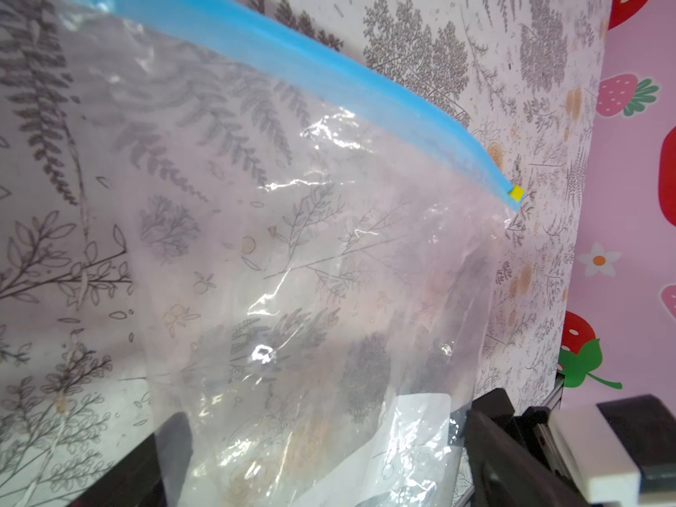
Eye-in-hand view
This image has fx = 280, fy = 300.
(1) Of pixel [154, 264] and pixel [602, 263], which lies nearer to the camera?
Solution: pixel [154, 264]
(2) From the camera, how far is pixel [600, 165], in cm?
Solution: 57 centimeters
(3) What's the extra depth of pixel [535, 20] beyond pixel [133, 218], in cm?
Solution: 21 centimeters
(4) Estimate how far from the lens pixel [362, 134] is. Use cm.
Solution: 17 centimeters
(5) Find the distance between pixel [171, 37] and the camera. Use cm.
Solution: 11 centimeters
